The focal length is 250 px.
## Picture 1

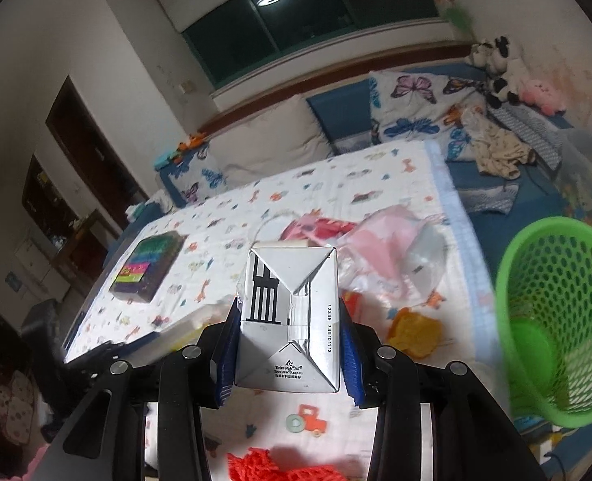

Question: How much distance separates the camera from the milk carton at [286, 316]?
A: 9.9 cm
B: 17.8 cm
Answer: A

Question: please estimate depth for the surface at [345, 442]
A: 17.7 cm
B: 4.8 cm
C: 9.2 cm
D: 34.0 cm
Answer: A

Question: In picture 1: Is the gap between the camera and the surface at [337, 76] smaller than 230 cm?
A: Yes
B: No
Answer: A

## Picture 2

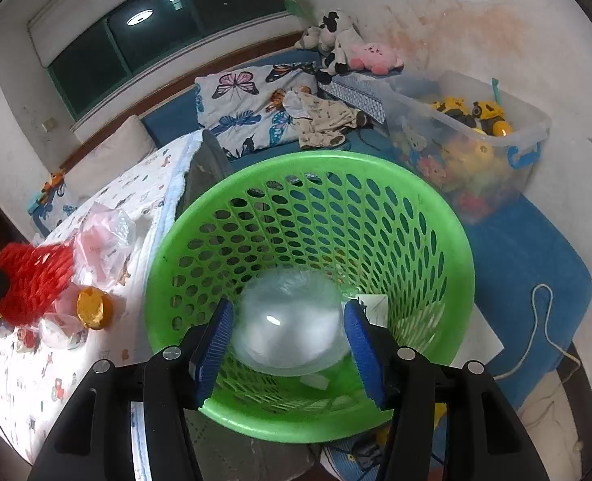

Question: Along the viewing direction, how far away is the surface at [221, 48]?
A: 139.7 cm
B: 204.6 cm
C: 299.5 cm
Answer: A

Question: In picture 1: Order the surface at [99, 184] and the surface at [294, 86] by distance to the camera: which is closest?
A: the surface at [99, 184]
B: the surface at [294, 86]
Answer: B

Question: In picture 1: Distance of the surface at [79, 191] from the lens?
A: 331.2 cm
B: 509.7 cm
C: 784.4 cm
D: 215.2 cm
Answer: D

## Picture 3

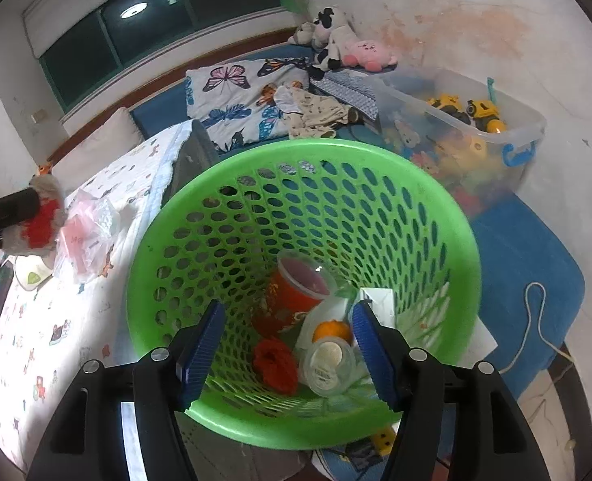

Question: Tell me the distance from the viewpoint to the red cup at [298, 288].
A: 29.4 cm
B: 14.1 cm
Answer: A

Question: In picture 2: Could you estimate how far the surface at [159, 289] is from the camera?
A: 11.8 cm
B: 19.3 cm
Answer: B

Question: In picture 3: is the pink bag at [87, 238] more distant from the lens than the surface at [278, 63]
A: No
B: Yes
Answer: A

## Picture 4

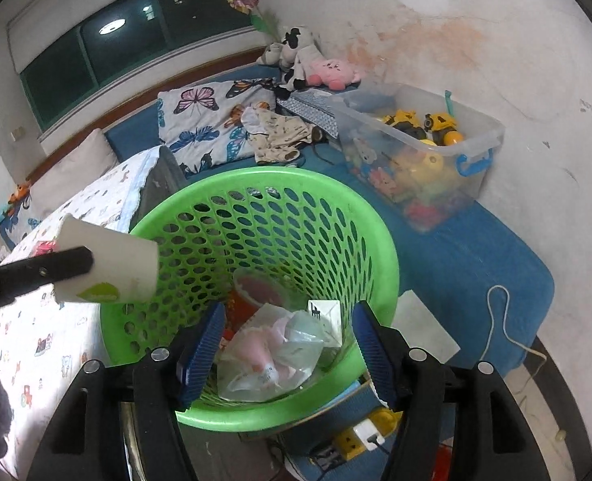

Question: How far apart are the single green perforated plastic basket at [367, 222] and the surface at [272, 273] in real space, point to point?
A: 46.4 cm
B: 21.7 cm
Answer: B

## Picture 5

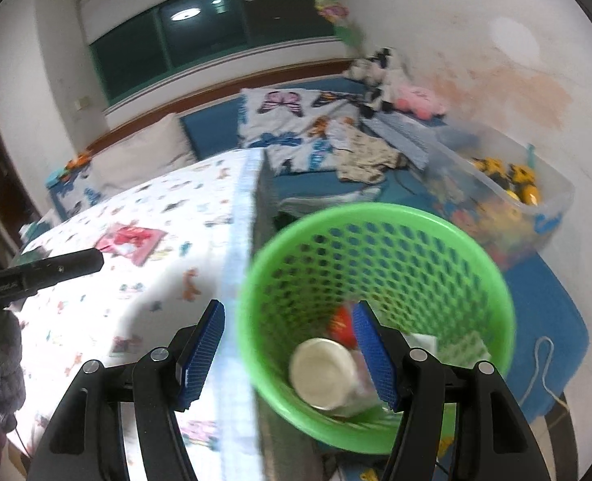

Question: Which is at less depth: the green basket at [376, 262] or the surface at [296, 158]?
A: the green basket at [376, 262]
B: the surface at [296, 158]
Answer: A

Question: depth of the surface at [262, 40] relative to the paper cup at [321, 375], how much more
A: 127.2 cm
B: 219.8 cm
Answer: A

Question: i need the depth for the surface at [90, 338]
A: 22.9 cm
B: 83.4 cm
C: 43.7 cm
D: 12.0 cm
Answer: A

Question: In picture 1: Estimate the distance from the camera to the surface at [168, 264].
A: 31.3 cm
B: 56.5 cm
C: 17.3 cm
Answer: B

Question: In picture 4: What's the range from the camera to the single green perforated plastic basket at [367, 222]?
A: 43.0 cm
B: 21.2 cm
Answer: B

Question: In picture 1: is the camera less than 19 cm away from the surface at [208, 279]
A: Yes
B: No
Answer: B

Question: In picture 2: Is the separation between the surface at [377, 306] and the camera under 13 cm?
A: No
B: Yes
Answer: A

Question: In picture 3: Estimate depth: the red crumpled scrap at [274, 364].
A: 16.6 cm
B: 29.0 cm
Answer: B

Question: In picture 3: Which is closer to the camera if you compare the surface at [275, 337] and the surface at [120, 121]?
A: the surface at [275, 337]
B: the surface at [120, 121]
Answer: A

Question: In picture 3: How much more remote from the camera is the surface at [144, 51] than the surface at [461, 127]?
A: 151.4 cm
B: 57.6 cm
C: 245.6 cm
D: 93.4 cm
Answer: D

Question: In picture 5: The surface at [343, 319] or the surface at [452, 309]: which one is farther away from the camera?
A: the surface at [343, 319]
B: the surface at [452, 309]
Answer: A

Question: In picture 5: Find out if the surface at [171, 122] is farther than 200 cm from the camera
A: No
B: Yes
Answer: A

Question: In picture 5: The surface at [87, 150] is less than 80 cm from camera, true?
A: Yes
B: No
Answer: B

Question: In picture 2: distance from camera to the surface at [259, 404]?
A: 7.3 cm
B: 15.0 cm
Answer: B

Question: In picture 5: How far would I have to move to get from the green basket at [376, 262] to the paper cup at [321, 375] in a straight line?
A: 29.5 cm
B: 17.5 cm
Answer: B

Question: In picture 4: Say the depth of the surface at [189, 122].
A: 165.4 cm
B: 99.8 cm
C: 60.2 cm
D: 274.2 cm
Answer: B

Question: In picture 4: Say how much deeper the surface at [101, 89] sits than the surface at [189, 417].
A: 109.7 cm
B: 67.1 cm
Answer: A

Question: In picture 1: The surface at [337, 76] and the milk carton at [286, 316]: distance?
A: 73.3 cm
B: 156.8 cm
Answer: B

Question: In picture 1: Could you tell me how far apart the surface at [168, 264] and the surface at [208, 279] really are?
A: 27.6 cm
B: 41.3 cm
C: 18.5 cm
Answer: C

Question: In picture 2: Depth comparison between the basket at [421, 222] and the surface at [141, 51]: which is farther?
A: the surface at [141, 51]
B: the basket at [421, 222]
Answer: A

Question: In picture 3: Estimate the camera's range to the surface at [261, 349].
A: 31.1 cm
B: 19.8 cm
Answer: A

